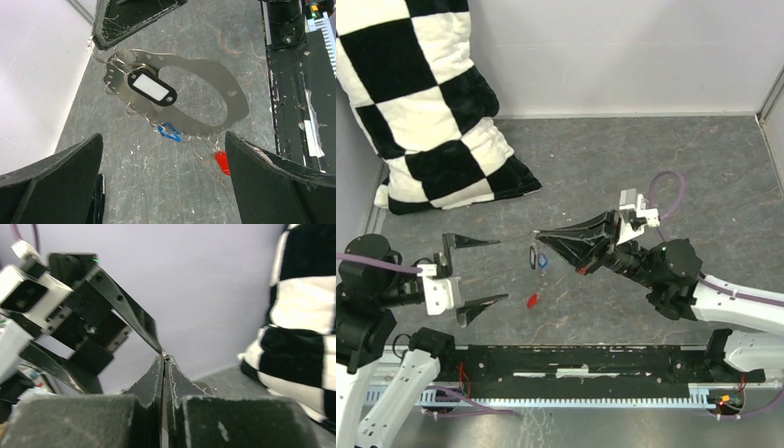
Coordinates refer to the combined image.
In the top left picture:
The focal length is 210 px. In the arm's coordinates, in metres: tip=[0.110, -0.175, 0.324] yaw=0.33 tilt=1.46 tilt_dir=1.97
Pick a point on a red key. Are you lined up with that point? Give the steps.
Red key: at (221, 161)
Spot straight below the gripper: (250, 199)
Gap right in the image ≈ -0.044 m
Gap up in the image ≈ 0.078 m
Image right, in the arm's axes = (cos(yaw), sin(yaw)) = (cos(0.33), sin(0.33)) = (0.946, 0.324)
Image up, in the arm's axes = (-sin(yaw), cos(yaw)) = (-0.324, 0.946)
Move = gap right * image right + gap up * image up = -0.044 * (0.946, 0.324) + 0.078 * (-0.324, 0.946) = (-0.067, 0.060) m
New position = tip + move = (0.110, -0.175) + (-0.067, 0.060) = (0.043, -0.115) m
Length of the move = sqrt((-0.067)^2 + 0.060^2) = 0.090 m
Lined up (within 0.02 m)? 0.090 >= 0.02, so no
